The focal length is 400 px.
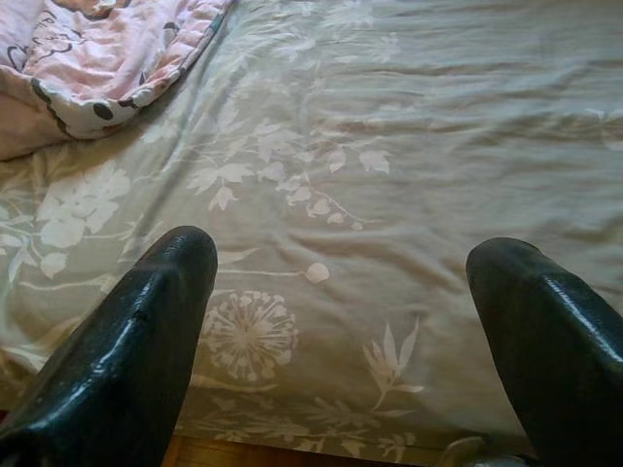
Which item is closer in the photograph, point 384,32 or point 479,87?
point 479,87

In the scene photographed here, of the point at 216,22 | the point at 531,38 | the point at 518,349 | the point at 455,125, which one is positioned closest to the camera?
the point at 518,349

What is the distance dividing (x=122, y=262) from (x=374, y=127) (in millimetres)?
306

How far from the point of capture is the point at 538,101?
0.437m

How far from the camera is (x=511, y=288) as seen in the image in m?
0.081

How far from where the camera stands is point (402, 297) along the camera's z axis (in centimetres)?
33.7

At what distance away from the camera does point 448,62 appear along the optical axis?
0.497 metres

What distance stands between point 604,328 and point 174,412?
78 mm

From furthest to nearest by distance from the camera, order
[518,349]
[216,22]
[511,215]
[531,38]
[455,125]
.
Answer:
[216,22], [531,38], [455,125], [511,215], [518,349]

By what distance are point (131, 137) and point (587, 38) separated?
58.7 centimetres

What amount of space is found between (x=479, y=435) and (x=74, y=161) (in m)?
0.525

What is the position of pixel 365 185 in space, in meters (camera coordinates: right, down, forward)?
(0.056, -0.050, 0.405)

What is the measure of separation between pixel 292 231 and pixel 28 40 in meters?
0.544

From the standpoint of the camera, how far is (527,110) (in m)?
0.432

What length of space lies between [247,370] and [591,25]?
59.4 cm

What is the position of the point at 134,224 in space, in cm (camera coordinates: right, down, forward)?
(-18.7, -1.1, 41.6)

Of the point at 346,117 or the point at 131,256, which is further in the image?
the point at 346,117

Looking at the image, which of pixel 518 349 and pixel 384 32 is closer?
pixel 518 349

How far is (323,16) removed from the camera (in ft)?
1.948

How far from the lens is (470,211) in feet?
1.213

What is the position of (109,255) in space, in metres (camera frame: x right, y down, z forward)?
(-0.205, 0.022, 0.398)

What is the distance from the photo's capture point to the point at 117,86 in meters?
0.517

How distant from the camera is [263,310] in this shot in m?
0.351
